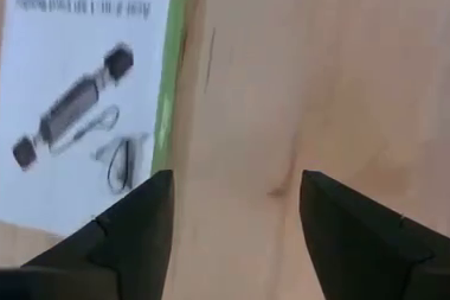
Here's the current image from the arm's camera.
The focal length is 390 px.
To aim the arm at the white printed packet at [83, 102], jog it 2.6 inches to the left and 0.1 inches up.
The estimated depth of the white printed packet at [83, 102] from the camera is 6.8 inches.
